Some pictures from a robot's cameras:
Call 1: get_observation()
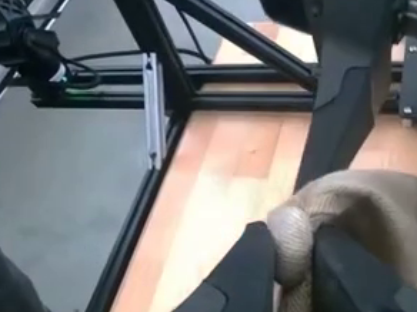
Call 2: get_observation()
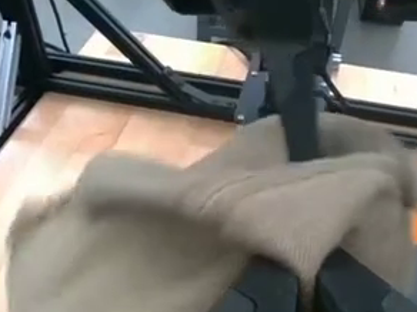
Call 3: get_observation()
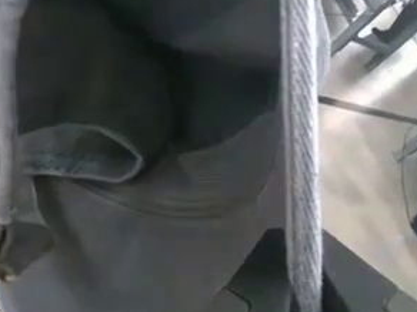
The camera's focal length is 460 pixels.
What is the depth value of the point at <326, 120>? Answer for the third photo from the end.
It's about 14.5 cm away.
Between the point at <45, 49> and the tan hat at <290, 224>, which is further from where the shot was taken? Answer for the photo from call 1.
The point at <45, 49> is the farther one.
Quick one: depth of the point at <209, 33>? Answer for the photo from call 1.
Roughly 77.9 cm.
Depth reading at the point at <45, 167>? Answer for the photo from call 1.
I'd estimate 218.1 cm.
